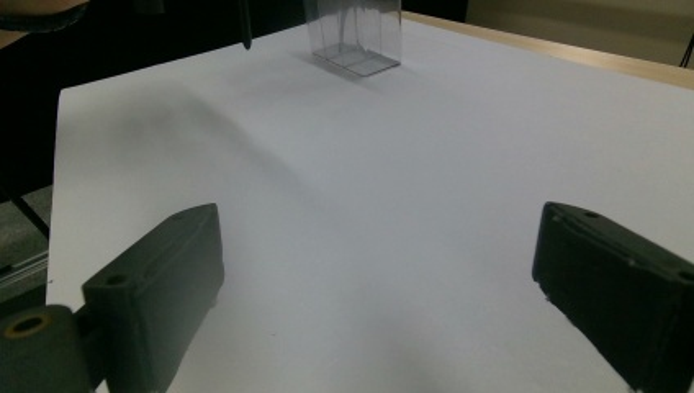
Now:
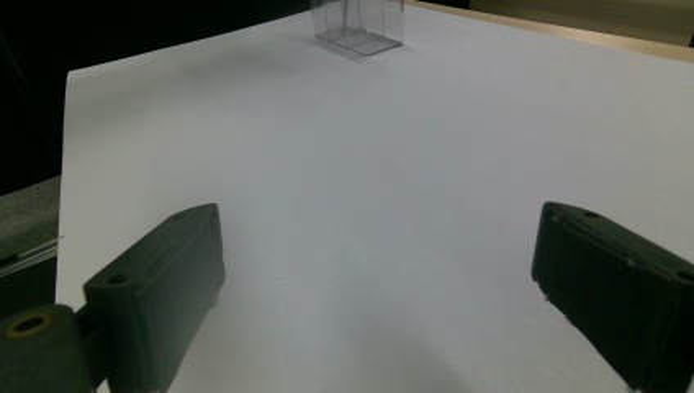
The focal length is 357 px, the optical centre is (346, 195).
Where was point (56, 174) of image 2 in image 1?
[48, 184]
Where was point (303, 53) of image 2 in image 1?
[300, 72]
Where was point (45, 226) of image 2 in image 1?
[39, 236]
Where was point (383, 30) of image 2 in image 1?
[380, 47]
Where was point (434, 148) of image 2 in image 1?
[434, 183]
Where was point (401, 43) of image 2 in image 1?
[399, 62]
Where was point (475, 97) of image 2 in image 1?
[475, 125]
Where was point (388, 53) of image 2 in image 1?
[386, 73]
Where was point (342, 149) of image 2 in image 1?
[340, 183]
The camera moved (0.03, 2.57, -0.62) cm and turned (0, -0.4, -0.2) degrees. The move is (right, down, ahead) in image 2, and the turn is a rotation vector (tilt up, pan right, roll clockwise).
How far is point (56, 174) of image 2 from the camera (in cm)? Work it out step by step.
In image 1: (48, 184)
Lens distortion: small
Corrected for the turn = (48, 184) rotated by (0, 0.4, 0.2) degrees = (52, 183)
Parallax in y = 183 - 174 = 9 px, too small to triangulate
Depth by eye ≈ 128.9 cm
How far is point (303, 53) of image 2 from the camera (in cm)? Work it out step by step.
In image 1: (300, 72)
Lens distortion: small
Corrected for the turn = (300, 72) rotated by (0, 0.4, 0.2) degrees = (303, 72)
Parallax in y = 72 - 53 = 19 px
Pixels from centre = 72 - 195 = -123 px
Depth = (focal length × move down - pixels from centre × move ahead) / parallax = (357 × 2.57 - (-123) × (-0.62)) / 19 = (917.49 - 76.26) / 19 = 841.23 / 19 = 44.3 cm
